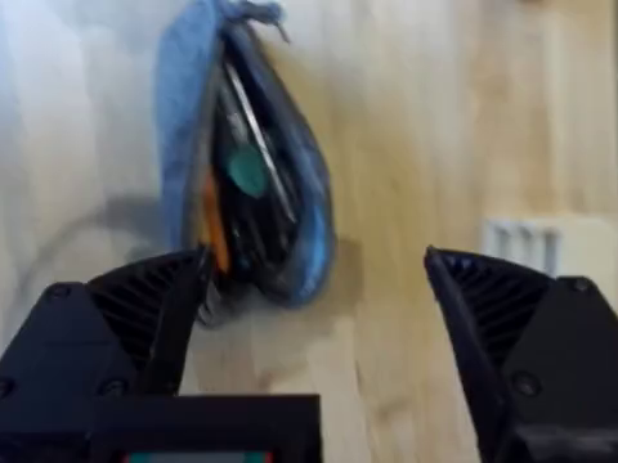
### Please tell me whether the orange pen at x=210, y=211 or pixel x=458, y=143 is farther from the camera.
Pixel x=458, y=143

### Kindly provide the distance between pixel x=596, y=71 and the orange pen at x=210, y=211. Roughly is fine. Spell it out.
Forty centimetres

### Of pixel x=596, y=71 and pixel x=355, y=97, is the latter farther from the camera? (yes/no)
No

### what is distance of pixel x=346, y=107 to the camera
Roughly is fine. Spell it out.
Thirty-nine centimetres

### Let me know the depth of pixel x=339, y=296. Roughly is fine. Spell it out.
Forty-one centimetres

### Work out how far pixel x=353, y=86 is from the camera's viewpoint. Roughly is fine. Spell it out.
Thirty-nine centimetres

